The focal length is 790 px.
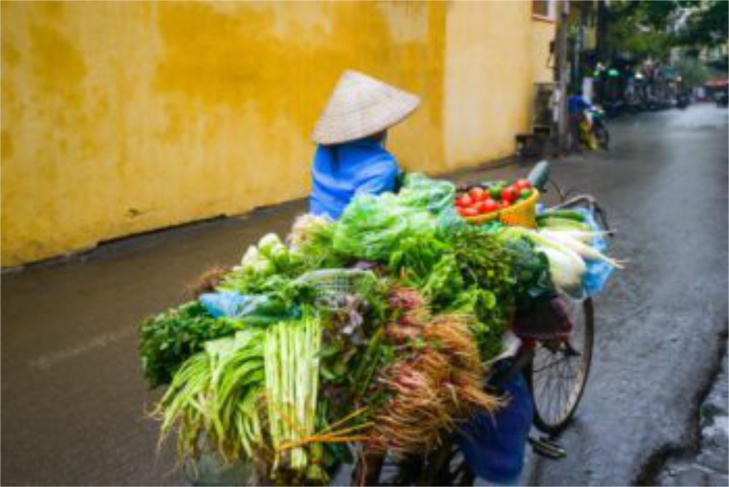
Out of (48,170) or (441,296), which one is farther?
(48,170)

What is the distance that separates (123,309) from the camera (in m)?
6.38

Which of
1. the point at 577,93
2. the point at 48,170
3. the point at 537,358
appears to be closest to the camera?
the point at 537,358

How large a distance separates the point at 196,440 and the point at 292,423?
29cm

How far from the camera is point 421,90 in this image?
1378cm

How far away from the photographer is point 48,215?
771 centimetres

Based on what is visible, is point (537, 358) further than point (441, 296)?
Yes

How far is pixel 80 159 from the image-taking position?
798cm

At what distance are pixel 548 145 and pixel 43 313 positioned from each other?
12711mm

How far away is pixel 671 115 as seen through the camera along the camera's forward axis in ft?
114

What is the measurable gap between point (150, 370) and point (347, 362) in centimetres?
61

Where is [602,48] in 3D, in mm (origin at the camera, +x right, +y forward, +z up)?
(9533, 31844, 7836)

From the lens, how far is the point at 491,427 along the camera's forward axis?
114 inches

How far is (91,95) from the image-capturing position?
802cm

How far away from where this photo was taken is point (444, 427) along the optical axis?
2.35m

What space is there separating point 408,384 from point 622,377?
3.03 metres

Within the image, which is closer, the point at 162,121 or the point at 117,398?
the point at 117,398

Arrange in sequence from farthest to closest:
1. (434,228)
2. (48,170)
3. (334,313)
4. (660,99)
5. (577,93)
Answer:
1. (660,99)
2. (577,93)
3. (48,170)
4. (434,228)
5. (334,313)

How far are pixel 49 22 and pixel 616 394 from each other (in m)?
6.09

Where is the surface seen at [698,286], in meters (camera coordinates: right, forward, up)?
(2.73, 6.48, -0.35)

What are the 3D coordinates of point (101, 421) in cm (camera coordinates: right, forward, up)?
(-145, 438, -98)

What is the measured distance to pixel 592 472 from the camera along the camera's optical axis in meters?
3.63

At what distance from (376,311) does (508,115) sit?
1567 centimetres
